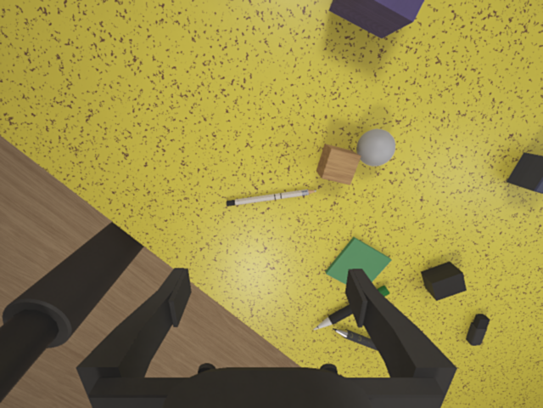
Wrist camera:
Question: Say whether the tile at 358,258 is located less than 60 cm from the camera that shot this. (Y/N)
Answer: Y

Question: What is the distance between the camera and the ball at 376,147, in cm?
Answer: 26.9 cm

Question: From the camera, how far is the pencil at 269,197, in cm?
Answer: 31.9 cm

Question: Would the block at 338,164 be more than 20 cm from the camera in this shot? (Y/N)
Answer: Y

Question: Is the cube at 529,172 less than 70 cm away from where the picture was taken? (Y/N)
Answer: Y

Question: Please report the distance between the lens and the marker at 345,311. Measure in cm.
Answer: 38.2 cm

Question: What's the camera depth reading for the spot at 517,305, in cm?
Answer: 40.3 cm

Question: Pick the farther one: the spot at 322,341 or the spot at 25,148.
Answer: the spot at 322,341

